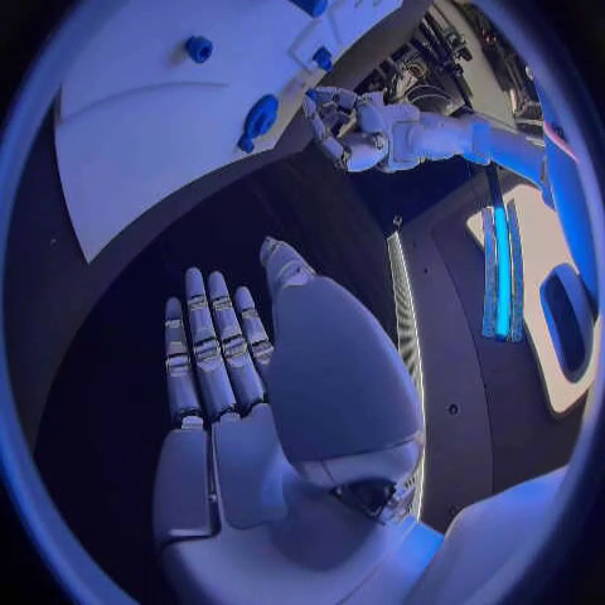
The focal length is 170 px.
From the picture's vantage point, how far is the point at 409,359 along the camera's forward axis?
158.6 centimetres

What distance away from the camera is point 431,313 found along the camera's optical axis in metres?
1.637

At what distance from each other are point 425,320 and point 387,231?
5.365 feet

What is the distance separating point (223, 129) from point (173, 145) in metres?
0.075

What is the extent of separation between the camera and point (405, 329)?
5.560 feet

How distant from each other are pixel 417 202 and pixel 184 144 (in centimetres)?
338.5

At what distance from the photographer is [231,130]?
16.5cm

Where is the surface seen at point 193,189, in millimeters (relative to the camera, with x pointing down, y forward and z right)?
(-134, 202, -156)

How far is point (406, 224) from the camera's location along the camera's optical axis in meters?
2.610

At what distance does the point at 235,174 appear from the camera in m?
0.295

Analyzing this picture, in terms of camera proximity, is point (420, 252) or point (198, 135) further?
point (420, 252)

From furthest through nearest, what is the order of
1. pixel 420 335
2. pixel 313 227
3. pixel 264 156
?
pixel 420 335
pixel 313 227
pixel 264 156

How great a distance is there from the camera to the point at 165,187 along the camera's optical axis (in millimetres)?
134

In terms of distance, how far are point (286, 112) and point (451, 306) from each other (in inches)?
84.25

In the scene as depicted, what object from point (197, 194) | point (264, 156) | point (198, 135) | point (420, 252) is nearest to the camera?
point (198, 135)

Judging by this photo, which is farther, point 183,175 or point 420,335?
point 420,335

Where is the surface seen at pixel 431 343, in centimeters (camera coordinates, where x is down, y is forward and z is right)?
(35.5, 149.0, 144.4)

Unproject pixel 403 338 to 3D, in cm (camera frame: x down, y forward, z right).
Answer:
(32.7, 170.3, 120.1)

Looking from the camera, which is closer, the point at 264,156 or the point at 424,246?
the point at 264,156

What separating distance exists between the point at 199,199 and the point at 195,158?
0.343ft

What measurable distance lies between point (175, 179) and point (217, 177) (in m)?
0.117

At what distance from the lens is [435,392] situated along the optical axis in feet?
4.014

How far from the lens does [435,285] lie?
1.730 m
